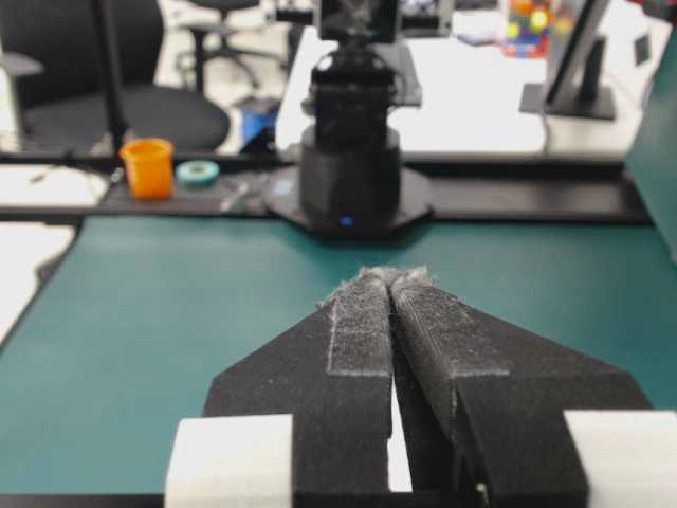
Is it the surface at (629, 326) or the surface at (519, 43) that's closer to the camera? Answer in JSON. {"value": "surface at (629, 326)"}
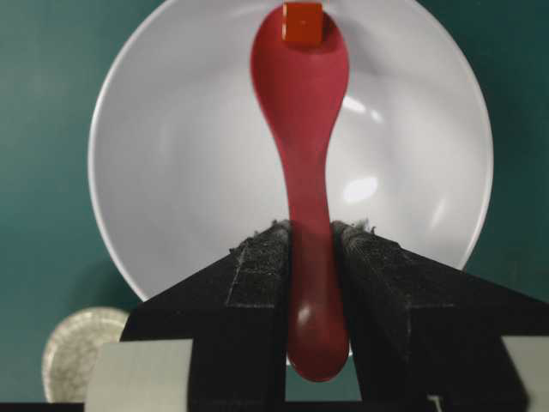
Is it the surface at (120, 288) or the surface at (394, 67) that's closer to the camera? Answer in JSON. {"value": "surface at (394, 67)"}
